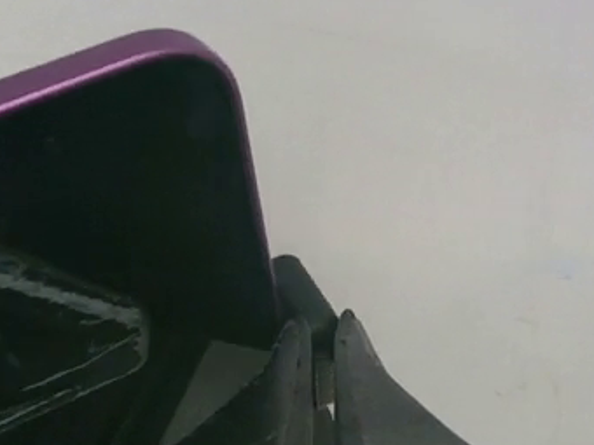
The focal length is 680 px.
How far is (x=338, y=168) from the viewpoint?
0.401 m

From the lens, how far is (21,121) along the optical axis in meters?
0.106

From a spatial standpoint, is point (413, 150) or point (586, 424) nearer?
point (586, 424)

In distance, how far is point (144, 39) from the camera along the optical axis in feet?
0.378

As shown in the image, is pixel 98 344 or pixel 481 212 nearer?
pixel 98 344

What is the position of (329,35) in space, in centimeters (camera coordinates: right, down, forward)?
(2.2, -12.4, 46.0)

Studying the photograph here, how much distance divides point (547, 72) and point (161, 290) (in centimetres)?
36.4

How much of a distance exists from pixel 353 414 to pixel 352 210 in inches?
11.64

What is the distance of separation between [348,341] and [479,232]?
263 millimetres

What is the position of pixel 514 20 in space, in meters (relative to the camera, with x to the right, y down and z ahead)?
(0.149, -0.138, 0.465)

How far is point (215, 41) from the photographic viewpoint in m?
0.461

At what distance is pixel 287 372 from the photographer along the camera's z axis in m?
0.111

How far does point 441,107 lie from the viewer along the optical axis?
1.391 ft

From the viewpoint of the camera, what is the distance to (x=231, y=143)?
0.133 m

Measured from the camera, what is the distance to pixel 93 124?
0.114m

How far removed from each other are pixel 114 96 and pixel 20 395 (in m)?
0.060

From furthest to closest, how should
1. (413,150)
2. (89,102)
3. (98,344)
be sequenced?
1. (413,150)
2. (98,344)
3. (89,102)

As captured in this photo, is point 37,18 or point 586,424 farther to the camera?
point 37,18

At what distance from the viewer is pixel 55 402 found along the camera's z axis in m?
0.137

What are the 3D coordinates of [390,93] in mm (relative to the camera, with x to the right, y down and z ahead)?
(59, -81, 431)

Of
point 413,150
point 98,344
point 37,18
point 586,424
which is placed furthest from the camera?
point 37,18

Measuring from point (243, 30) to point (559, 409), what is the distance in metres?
0.309

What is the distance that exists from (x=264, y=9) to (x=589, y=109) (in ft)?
0.739
